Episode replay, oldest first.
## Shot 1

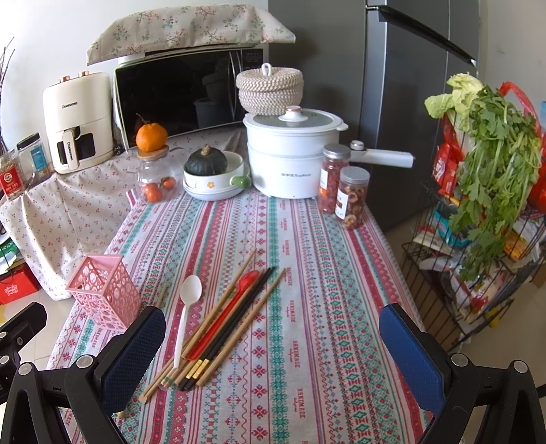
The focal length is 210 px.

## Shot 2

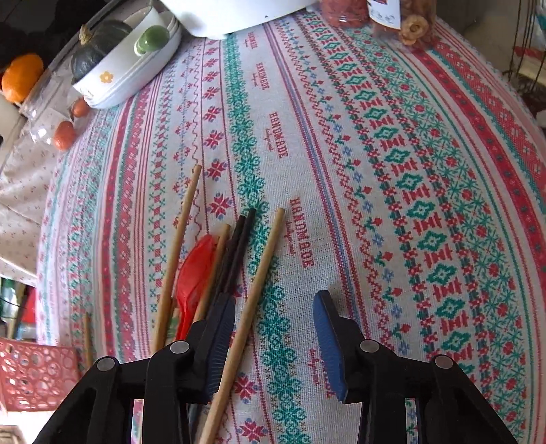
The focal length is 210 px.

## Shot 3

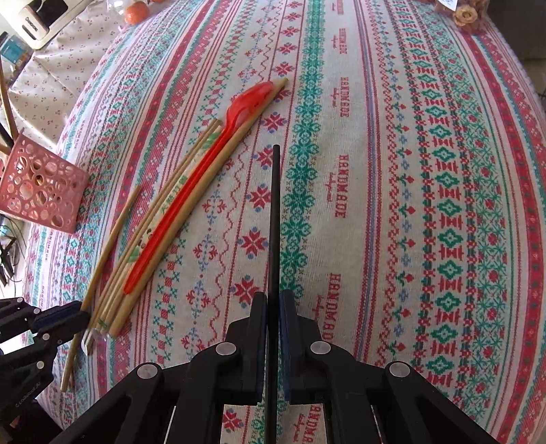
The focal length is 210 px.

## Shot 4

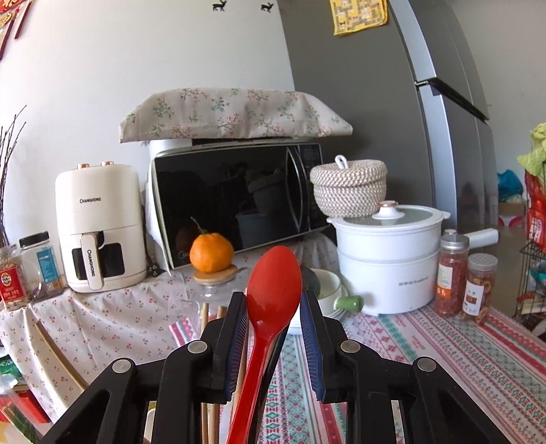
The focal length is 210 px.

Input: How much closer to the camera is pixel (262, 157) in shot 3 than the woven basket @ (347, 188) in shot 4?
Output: 31 centimetres
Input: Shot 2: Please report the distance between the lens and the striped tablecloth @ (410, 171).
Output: 13 centimetres
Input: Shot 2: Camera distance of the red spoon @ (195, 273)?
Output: 14 centimetres
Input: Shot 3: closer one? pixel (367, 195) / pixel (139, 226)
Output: pixel (367, 195)
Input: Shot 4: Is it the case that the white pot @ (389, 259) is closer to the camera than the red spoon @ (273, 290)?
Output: no
